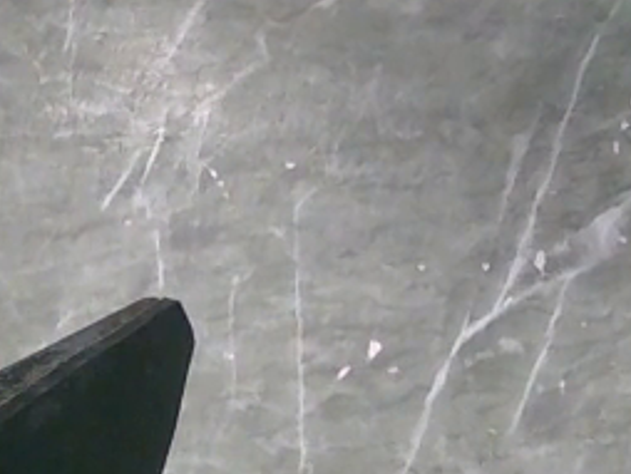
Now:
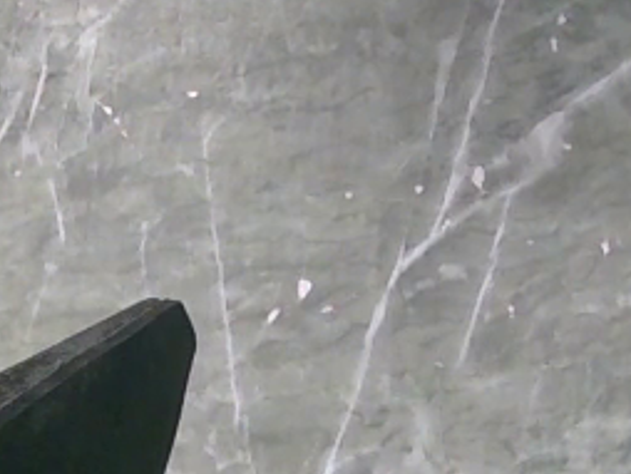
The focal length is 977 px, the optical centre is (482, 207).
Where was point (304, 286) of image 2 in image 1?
[374, 347]
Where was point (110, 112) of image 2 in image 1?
[215, 175]
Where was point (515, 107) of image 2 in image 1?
[577, 200]
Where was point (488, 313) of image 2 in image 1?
[540, 387]
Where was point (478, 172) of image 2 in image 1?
[540, 256]
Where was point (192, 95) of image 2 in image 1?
[289, 166]
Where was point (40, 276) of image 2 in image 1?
hidden
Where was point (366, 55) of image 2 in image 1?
[447, 143]
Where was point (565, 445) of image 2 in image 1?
out of view
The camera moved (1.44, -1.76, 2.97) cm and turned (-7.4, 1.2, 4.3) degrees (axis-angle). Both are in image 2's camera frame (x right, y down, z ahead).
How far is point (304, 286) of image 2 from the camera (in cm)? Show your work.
In image 1: (374, 347)
Lens distortion: small
Corrected for the turn = (374, 347) rotated by (7.4, -1.2, -4.3) degrees = (360, 229)
Shift in y = 229 - 286 = -57 px
Pixels from centre = 229 - 207 = 22 px
Depth = (focal length * move down - pixels from centre * move ahead) / shift = (977 * (-1.76) - 22 * 2.97) / (-57) = (-1719.52 - 65.34) / (-57) = -1784.86 / (-57) = 31.3 cm
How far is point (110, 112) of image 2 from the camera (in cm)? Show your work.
In image 1: (215, 175)
Lens distortion: small
Corrected for the turn = (215, 175) rotated by (7.4, -1.2, -4.3) degrees = (183, 68)
Shift in x = 183 - 110 = 73 px
Pixels from centre = 183 - 482 = -299 px
Depth = (focal length * move right - pixels from centre * move ahead) / shift = (977 * 1.44 - (-299) * 2.97) / 73 = (1406.88 - (-888.03)) / 73 = 2294.91 / 73 = 31.4 cm
